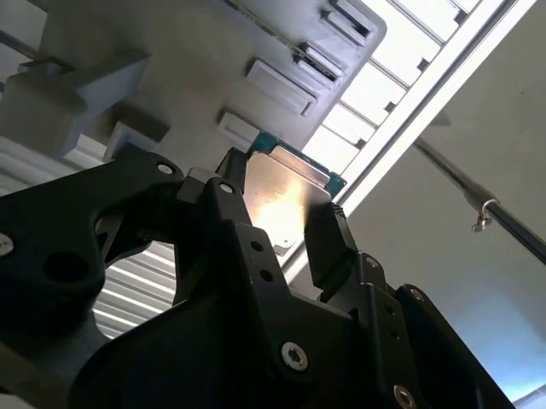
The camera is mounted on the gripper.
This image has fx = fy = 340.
From this vantage point, how far off is the spot at x=124, y=197? In centimetres, please.
=> About 8.6 centimeters from the camera.
What's the range from the camera to the spot at x=435, y=123? In centimetres, please.
=> That's 113.9 centimeters.
Find the distance between the spot at x=252, y=210 and the camera. In centimetres, please.
=> 15.4 centimeters or so.
Which lies at the greater depth: the spot at x=522, y=369 or the spot at x=68, y=251?
=> the spot at x=522, y=369
Find the depth of the spot at x=219, y=52. In centimetres, please.
=> It's about 26.0 centimeters away.
I'd like the distance from the camera to the spot at x=391, y=76. In centimetres, please.
=> Roughly 27.8 centimeters from the viewpoint.
how far away is the spot at x=219, y=52 from the spot at x=68, y=251
In centimetres, please.
=> approx 23.3 centimeters
